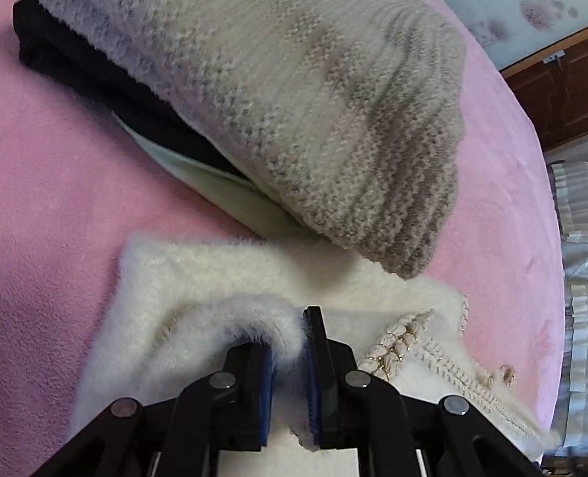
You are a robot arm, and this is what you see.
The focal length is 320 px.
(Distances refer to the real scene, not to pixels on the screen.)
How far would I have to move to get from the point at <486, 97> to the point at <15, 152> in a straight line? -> approximately 811 millimeters
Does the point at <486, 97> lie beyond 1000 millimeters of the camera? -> nope
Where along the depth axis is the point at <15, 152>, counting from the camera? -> approximately 96 millimeters
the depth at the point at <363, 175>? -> approximately 123 millimeters
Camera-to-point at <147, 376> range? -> approximately 97 millimeters
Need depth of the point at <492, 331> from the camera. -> approximately 297 millimeters
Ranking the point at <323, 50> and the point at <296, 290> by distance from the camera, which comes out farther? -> the point at <296, 290>
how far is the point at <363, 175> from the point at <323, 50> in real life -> approximately 56 millimeters
